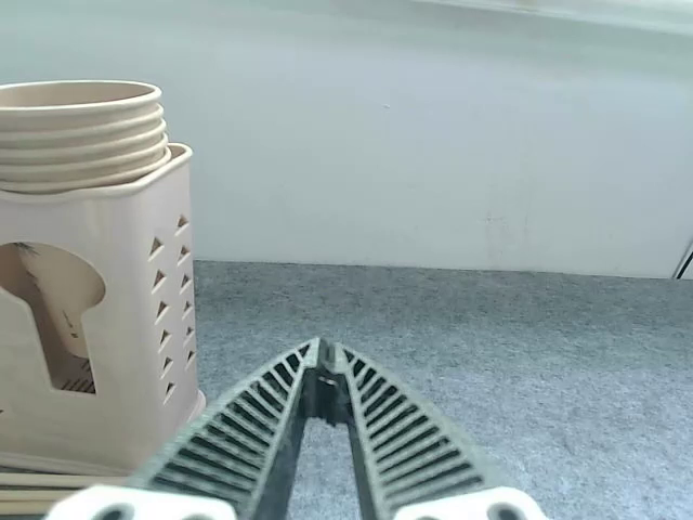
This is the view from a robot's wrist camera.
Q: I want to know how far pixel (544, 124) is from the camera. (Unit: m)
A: 0.443 meters.
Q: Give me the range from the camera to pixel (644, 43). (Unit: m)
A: 0.415 meters.
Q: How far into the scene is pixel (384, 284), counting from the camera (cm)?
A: 46.8 centimeters.
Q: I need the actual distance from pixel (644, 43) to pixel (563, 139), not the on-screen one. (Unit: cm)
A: 9.8 centimeters.
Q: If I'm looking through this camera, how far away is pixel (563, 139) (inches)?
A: 17.8 inches.
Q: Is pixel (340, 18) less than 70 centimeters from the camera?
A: Yes.
